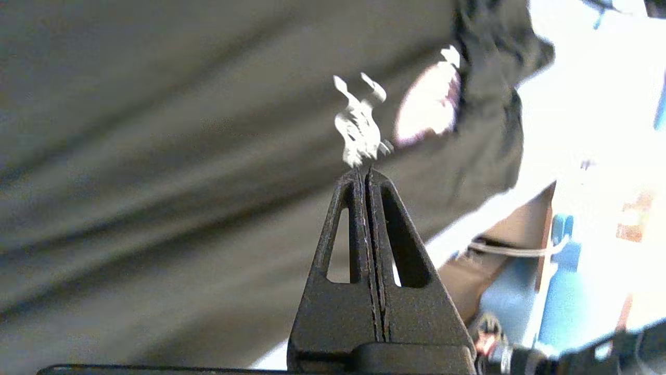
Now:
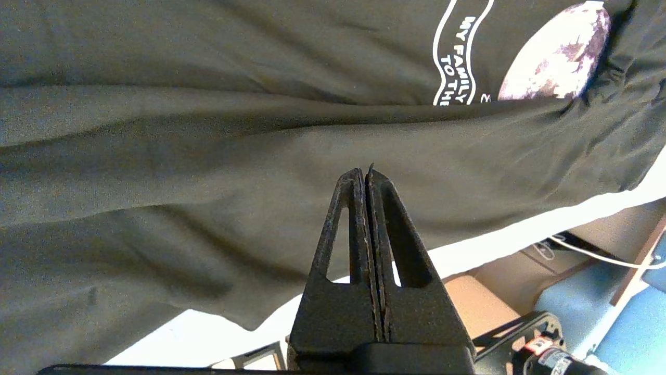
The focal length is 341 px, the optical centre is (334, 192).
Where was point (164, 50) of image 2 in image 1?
[119, 167]
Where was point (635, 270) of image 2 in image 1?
[543, 256]
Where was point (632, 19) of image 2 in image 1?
[472, 72]
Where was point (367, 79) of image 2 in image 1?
[290, 154]
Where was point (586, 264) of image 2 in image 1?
[506, 264]
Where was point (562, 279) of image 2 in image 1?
[493, 282]
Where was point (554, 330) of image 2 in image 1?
[494, 326]
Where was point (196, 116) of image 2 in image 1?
[154, 217]
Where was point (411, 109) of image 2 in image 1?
[331, 170]
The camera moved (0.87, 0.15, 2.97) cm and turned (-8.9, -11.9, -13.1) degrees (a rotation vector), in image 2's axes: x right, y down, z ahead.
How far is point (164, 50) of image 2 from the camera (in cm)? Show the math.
In image 1: (119, 167)
Lens distortion: small
Without the rotation = (119, 167) rotated by (8.9, 11.9, 13.1) degrees = (218, 80)
Disparity in x = 218 - 164 = 54 px
Pixels from centre = 218 - 334 = -116 px
Depth = (focal length * move right - pixels from centre * move ahead) / disparity = (341 * 0.87 - (-116) * 2.97) / 54 = (296.67 - (-344.52)) / 54 = 641.19 / 54 = 11.9 cm
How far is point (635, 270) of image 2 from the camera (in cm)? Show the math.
In image 1: (543, 256)
Lens distortion: small
Without the rotation = (543, 256) rotated by (8.9, 11.9, 13.1) degrees = (629, 269)
Disparity in x = 629 - 635 = -6 px, too small to triangulate
Depth: about 90.8 cm
